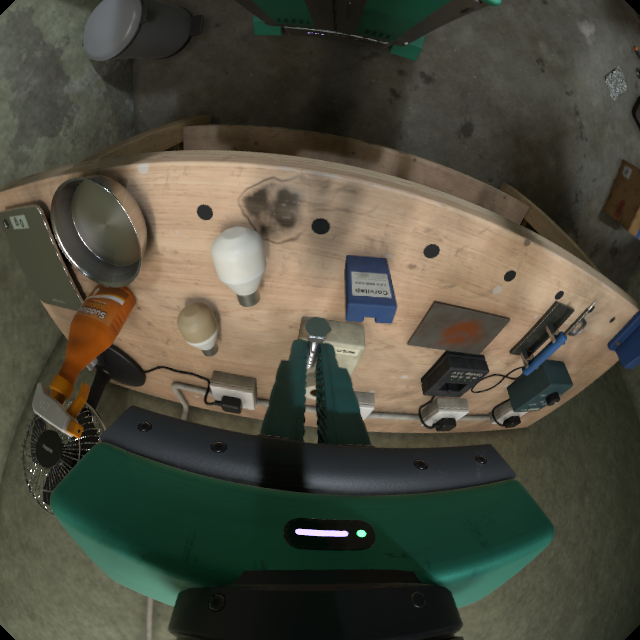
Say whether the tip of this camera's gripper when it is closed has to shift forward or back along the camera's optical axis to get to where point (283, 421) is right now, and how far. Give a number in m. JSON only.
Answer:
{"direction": "back", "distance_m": 0.109}

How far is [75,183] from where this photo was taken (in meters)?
0.176

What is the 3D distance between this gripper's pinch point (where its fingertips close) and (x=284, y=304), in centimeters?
14.1

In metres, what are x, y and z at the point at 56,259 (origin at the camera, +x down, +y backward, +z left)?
(-0.092, -0.256, 0.401)

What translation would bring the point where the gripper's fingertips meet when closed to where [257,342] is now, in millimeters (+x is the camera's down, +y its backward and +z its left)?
(7, -192, 89)

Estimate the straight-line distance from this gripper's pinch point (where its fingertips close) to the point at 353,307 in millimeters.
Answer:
55

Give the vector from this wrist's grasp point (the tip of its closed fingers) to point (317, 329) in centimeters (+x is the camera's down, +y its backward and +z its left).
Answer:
(-2.1, 2.8, -0.5)

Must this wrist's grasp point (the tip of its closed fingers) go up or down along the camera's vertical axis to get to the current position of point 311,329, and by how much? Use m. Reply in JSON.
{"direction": "up", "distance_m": 0.021}

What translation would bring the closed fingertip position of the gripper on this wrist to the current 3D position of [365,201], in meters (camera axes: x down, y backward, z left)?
(-0.137, -0.020, -0.049)

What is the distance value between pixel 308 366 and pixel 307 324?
54 mm

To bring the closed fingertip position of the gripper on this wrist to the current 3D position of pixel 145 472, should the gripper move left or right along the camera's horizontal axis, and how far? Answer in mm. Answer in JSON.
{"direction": "left", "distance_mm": 35}

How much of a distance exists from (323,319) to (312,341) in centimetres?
1.7

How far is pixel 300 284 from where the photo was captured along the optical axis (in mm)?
308

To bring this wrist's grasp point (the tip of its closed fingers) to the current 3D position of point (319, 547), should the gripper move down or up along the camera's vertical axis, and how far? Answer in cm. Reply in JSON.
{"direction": "down", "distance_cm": 1.6}

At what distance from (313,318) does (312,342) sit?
0.058ft

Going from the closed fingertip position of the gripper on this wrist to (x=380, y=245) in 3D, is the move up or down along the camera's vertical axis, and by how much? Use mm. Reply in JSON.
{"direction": "up", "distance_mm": 104}

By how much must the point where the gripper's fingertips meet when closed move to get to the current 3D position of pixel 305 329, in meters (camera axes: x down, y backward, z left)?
(-0.021, 0.029, 0.003)

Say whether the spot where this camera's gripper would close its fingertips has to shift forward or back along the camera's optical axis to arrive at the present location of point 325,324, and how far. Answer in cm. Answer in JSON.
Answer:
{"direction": "back", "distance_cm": 2.4}

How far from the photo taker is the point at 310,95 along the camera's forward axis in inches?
29.27

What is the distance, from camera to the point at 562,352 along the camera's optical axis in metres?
0.385
